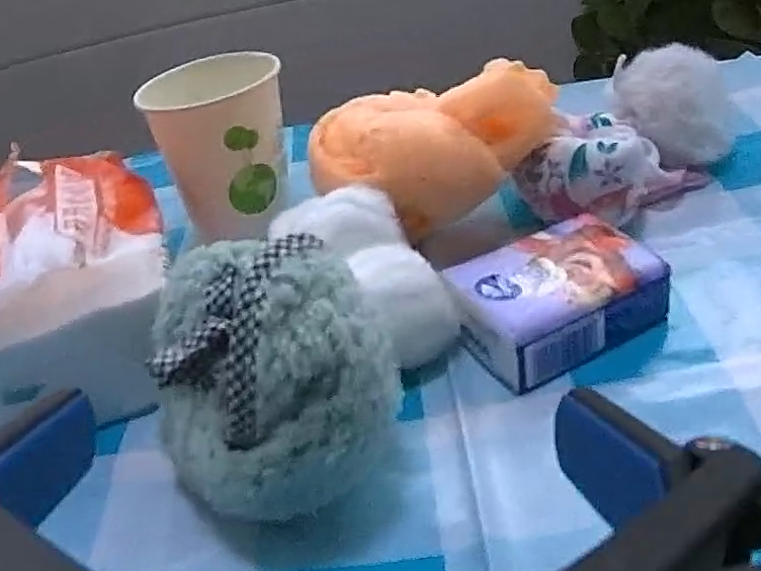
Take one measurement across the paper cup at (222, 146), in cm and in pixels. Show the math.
Real span ≈ 5.8 cm
Endpoints: (157, 150), (283, 143)
Apparent span = √((283 − 157)² + (150 − 143)²) = 126 px
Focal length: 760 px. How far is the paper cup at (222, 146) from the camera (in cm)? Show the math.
Depth = focal length × real span ÷ apparent span = 760 × 5.8 ÷ 126 = 35.0 cm
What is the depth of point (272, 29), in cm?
86.6
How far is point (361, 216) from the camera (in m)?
0.274
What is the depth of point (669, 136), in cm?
32.6
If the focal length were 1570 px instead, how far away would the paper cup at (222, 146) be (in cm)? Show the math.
Depth = focal length × real span ÷ apparent span = 1570 × 5.8 ÷ 126 = 72.3 cm
